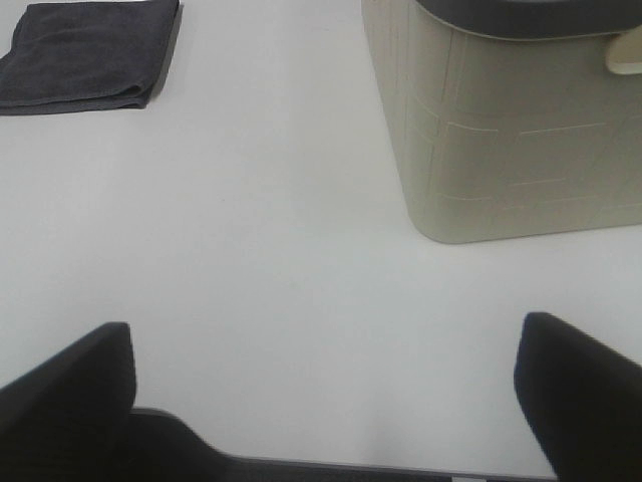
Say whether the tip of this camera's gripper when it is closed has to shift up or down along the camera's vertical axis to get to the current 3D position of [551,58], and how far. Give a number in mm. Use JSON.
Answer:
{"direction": "up", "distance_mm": 106}

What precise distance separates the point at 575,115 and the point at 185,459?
0.302m

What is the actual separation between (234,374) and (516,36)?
0.263 metres

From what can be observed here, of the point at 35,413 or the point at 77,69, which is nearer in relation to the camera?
the point at 35,413

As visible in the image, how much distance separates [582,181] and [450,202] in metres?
0.081

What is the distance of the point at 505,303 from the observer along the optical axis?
362 mm

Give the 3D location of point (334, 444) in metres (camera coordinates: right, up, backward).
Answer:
(0.008, -0.138, -0.316)

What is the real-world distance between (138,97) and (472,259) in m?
0.339

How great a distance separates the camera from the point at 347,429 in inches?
12.63

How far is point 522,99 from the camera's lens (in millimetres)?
252

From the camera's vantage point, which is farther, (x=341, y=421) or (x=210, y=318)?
(x=210, y=318)

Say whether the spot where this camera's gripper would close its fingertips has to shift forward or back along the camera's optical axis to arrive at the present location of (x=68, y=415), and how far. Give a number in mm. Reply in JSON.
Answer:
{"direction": "back", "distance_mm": 29}

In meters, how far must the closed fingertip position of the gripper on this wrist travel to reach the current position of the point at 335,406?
0.226

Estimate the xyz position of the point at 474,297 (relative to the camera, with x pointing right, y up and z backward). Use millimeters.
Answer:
(112, -54, -366)

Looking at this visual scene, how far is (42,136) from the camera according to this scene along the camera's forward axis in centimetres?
46.7

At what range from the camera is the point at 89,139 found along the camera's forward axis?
1.521 ft

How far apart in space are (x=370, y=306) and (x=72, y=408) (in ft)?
0.935

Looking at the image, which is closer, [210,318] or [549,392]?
[549,392]

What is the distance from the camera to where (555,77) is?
0.789 ft

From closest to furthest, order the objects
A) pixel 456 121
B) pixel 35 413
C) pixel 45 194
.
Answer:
pixel 35 413
pixel 456 121
pixel 45 194

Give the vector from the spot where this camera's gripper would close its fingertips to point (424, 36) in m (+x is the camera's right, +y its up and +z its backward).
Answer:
(0.051, 0.124, -0.129)

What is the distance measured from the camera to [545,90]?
0.247 meters

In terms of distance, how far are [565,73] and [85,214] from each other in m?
0.363

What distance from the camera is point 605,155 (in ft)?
0.983

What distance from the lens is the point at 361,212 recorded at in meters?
0.410

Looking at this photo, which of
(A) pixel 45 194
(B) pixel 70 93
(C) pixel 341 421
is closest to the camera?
(C) pixel 341 421

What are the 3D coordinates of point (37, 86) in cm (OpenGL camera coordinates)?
(-27.5, 13.3, -49.2)
